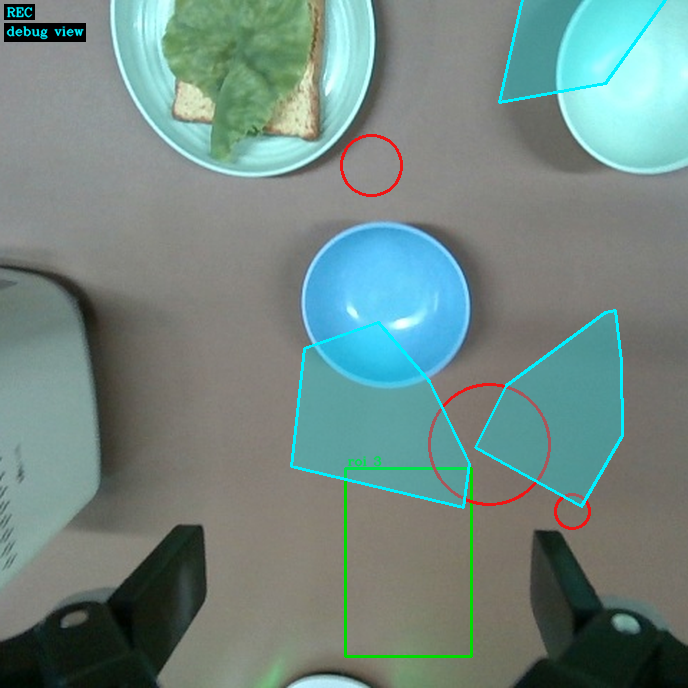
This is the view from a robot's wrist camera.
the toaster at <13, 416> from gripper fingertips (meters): 0.394
